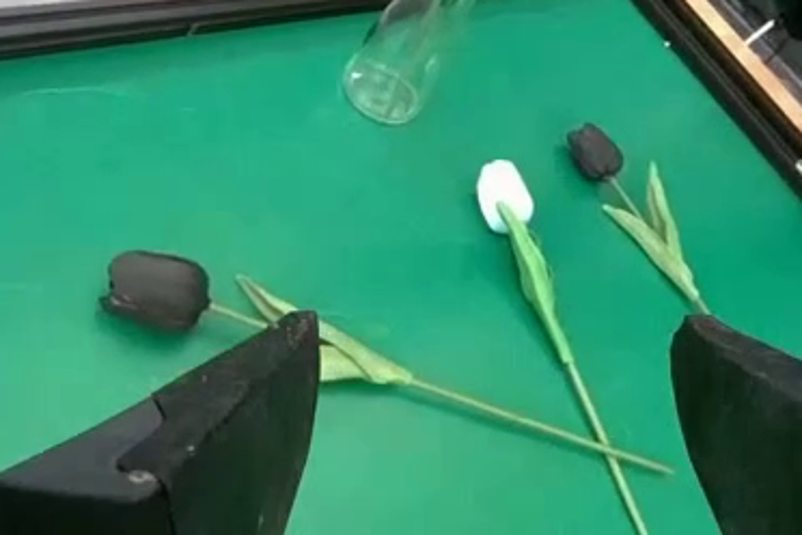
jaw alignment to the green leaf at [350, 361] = Left 4.3 cm, down 13.5 cm
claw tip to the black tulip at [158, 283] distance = 24.6 cm
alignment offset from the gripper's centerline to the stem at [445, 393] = Right 0.8 cm, down 16.6 cm
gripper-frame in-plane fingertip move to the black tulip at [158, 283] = Left 12.7 cm, down 7.8 cm
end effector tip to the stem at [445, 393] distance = 29.2 cm
